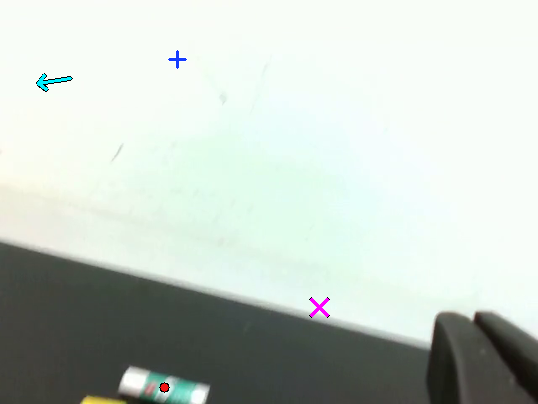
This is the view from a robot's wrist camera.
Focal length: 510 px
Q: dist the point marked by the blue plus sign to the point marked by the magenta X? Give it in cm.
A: 40.8
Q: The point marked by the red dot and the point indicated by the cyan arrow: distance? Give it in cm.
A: 41.6
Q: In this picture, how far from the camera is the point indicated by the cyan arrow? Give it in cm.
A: 66.2
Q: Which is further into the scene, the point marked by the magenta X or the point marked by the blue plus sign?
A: point marked by the magenta X
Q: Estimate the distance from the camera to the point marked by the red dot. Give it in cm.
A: 53.3
